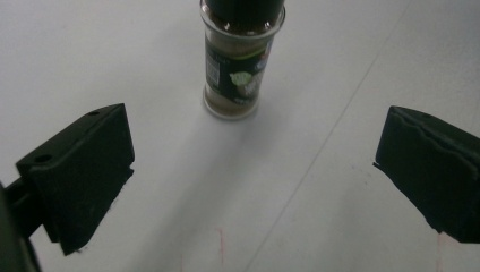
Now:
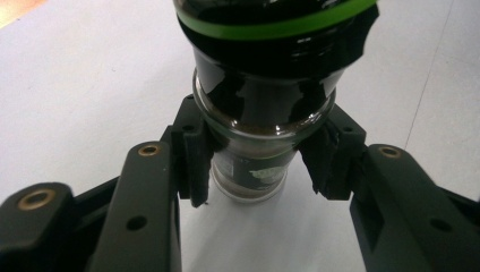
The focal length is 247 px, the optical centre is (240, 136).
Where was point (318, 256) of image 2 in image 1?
[275, 161]
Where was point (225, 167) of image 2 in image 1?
[213, 75]
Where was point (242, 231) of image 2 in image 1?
[222, 140]
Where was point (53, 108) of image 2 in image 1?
[83, 43]
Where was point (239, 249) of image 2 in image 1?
[218, 150]
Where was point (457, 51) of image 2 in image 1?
[409, 44]
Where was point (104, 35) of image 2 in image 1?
out of view
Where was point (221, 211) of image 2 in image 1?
[207, 125]
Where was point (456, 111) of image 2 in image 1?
[396, 82]
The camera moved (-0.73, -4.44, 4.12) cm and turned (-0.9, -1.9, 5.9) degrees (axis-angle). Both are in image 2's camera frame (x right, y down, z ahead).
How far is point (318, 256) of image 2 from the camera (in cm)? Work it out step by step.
Match in image 1: (275, 161)
Lens distortion: small
Corrected for the turn = (275, 161) rotated by (0.9, 1.9, -5.9) degrees = (286, 153)
Shift in y = 153 - 256 = -103 px
Pixels from centre = 153 - 136 = 17 px
Depth = (focal length · move down - pixels from centre · move ahead) / shift = (247 · (-4.44) - 17 · 4.12) / (-103) = (-1096.68 - 70.04) / (-103) = -1166.72 / (-103) = 11.3 cm
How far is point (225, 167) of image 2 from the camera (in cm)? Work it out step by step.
Match in image 1: (213, 75)
Lens distortion: small
Corrected for the turn = (213, 75) rotated by (0.9, 1.9, -5.9) degrees = (215, 74)
Shift in y = 74 - 167 = -93 px
Pixels from centre = 74 - 136 = -62 px
Depth = (focal length · move down - pixels from centre · move ahead) / shift = (247 · (-4.44) - (-62) · 4.12) / (-93) = (-1096.68 - (-255.44)) / (-93) = -841.24 / (-93) = 9.0 cm
